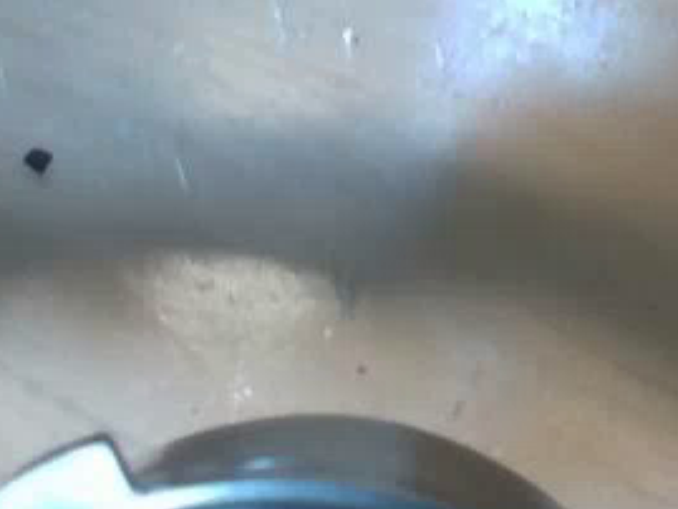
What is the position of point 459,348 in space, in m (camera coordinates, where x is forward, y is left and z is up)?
(0.219, -0.017, -0.013)

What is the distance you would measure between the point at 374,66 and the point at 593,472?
0.212ft

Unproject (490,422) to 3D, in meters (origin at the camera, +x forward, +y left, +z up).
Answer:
(0.220, -0.022, -0.024)

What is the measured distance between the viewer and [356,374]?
22.3 centimetres

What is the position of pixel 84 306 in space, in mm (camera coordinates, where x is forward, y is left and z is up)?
(232, 38, -8)

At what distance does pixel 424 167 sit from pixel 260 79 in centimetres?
2.6

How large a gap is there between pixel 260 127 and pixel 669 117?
0.056 metres

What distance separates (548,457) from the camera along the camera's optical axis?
0.219 m

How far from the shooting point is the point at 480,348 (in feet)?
0.716

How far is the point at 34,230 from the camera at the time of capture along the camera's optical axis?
0.757ft

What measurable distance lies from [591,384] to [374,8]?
0.060m

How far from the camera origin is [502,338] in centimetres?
21.7

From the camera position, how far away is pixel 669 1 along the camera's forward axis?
0.203 metres

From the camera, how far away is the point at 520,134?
210 millimetres

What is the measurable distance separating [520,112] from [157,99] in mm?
52

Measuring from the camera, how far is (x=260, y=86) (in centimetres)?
21.8

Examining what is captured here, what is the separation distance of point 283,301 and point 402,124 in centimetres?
3.1

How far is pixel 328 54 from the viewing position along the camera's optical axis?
0.703ft
